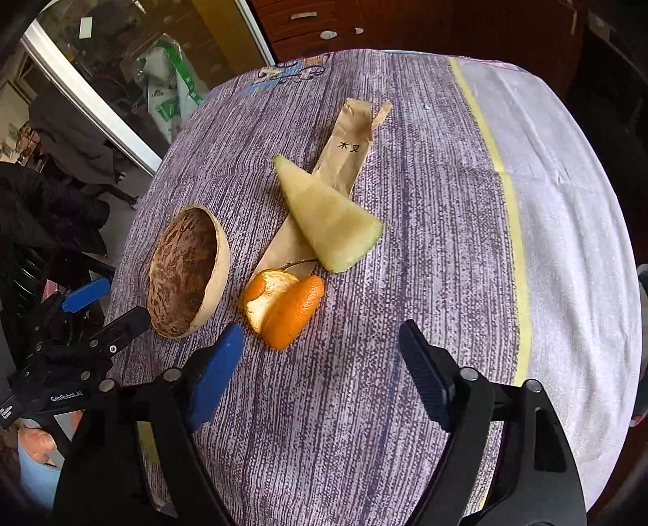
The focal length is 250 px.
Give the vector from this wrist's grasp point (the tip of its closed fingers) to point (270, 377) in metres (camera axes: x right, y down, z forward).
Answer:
(-0.033, 0.039, 0.019)

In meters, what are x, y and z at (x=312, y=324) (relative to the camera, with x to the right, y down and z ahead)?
(-0.004, 0.040, 0.156)

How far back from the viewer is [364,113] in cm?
18.5

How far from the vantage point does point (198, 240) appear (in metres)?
0.199

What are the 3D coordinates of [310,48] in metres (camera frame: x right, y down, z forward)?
(-0.048, -1.055, 0.905)

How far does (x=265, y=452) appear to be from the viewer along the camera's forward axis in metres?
0.131

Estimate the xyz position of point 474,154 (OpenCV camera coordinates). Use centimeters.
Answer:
(13.2, -9.1, 17.0)

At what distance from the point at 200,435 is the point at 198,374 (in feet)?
0.424

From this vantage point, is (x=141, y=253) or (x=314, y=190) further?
(x=141, y=253)

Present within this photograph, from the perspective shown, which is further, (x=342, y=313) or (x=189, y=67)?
(x=189, y=67)

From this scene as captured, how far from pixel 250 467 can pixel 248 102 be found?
0.402m

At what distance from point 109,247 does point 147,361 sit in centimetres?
131.9

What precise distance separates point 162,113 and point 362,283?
112.0 centimetres

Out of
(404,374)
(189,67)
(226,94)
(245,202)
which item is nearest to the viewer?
(404,374)

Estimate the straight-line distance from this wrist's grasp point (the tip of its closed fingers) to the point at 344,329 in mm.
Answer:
26

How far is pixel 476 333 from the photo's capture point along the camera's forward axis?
0.418 feet

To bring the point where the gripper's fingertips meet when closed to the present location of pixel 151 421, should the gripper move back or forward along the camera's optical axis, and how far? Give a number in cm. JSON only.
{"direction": "back", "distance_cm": 8.3}

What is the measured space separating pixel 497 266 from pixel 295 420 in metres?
0.167

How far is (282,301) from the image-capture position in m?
0.149

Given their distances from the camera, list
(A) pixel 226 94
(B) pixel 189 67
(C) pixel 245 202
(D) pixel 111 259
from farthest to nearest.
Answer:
(D) pixel 111 259 → (B) pixel 189 67 → (A) pixel 226 94 → (C) pixel 245 202

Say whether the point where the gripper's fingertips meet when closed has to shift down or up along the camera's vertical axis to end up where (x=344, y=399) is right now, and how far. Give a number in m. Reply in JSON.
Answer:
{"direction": "down", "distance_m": 0.047}

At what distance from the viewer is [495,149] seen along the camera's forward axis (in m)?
0.168

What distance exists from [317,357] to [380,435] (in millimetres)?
65

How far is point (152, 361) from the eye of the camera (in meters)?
0.177

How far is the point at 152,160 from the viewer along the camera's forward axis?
0.453 meters

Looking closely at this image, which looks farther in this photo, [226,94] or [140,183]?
[140,183]

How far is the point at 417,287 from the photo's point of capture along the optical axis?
0.149 meters
